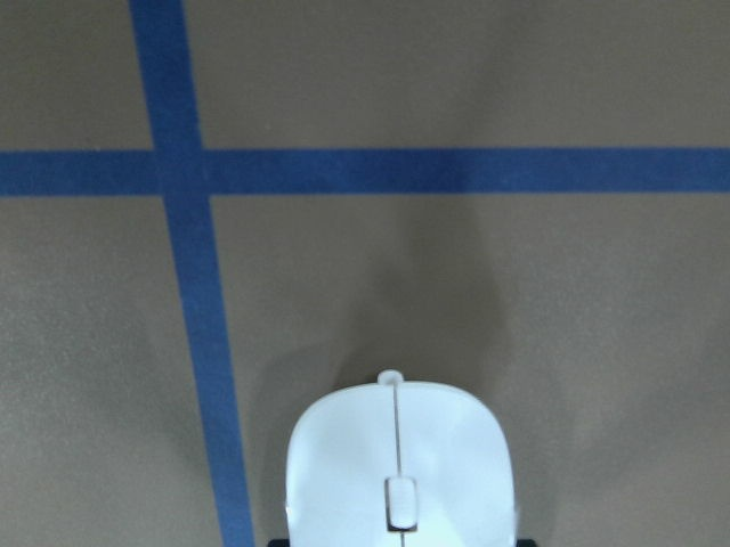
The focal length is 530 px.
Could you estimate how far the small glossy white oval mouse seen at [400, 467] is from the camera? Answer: 4.9 inches
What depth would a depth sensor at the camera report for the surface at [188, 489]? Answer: 6.0 inches
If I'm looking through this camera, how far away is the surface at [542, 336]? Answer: 5.1 inches
